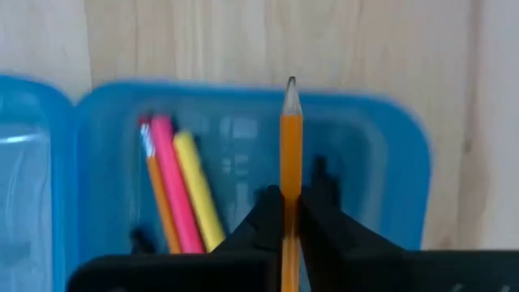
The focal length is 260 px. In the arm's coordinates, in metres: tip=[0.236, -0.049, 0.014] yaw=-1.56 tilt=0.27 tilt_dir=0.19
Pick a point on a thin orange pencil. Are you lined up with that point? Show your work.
Thin orange pencil: pixel (291, 146)
Going straight down, the gripper lands at: (284, 185)
Gap right in the image ≈ 0.001 m
Gap up in the image ≈ 0.021 m
Image right, in the arm's axes = (cos(yaw), sin(yaw)) = (cos(-1.56), sin(-1.56)) = (0.011, -1.000)
Image up, in the arm's axes = (-sin(yaw), cos(yaw)) = (1.000, 0.011)
Move = gap right × image right + gap up × image up = 0.001 × (0.011, -1.000) + 0.021 × (1.000, 0.011) = (0.021, -0.001) m
New position = tip + move = (0.236, -0.049) + (0.021, -0.001) = (0.257, -0.050) m
Length of the move = √(0.021² + (-0.001)²) = 0.021 m
Lined up (within 0.02 m)? 0.021 ≥ 0.02, so no
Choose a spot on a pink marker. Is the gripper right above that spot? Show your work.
Pink marker: pixel (173, 182)
Going straight down, the gripper lands at: (284, 185)
Gap right in the image ≈ -0.051 m
Gap up in the image ≈ 0.003 m
Image right, in the arm's axes = (cos(yaw), sin(yaw)) = (cos(-1.56), sin(-1.56)) = (0.011, -1.000)
Image up, in the arm's axes = (-sin(yaw), cos(yaw)) = (1.000, 0.011)
Move = gap right × image right + gap up × image up = -0.051 × (0.011, -1.000) + 0.003 × (1.000, 0.011) = (0.002, 0.051) m
New position = tip + move = (0.236, -0.049) + (0.002, 0.051) = (0.238, 0.002) m
Length of the move = √(0.002² + 0.051²) = 0.051 m
Lined up (within 0.02 m)? 0.051 ≥ 0.02, so no
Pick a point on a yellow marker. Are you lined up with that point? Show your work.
Yellow marker: pixel (197, 186)
Going straight down, the gripper lands at: (284, 185)
Gap right in the image ≈ -0.041 m
Gap up in the image ≈ 0.000 m
Image right, in the arm's axes = (cos(yaw), sin(yaw)) = (cos(-1.56), sin(-1.56)) = (0.011, -1.000)
Image up, in the arm's axes = (-sin(yaw), cos(yaw)) = (1.000, 0.011)
Move = gap right × image right + gap up × image up = -0.041 × (0.011, -1.000) + 0.000 × (1.000, 0.011) = (0.000, 0.041) m
New position = tip + move = (0.236, -0.049) + (0.000, 0.041) = (0.236, -0.008) m
Length of the move = √(0.000² + 0.041²) = 0.041 m
Lined up (within 0.02 m)? 0.041 ≥ 0.02, so no
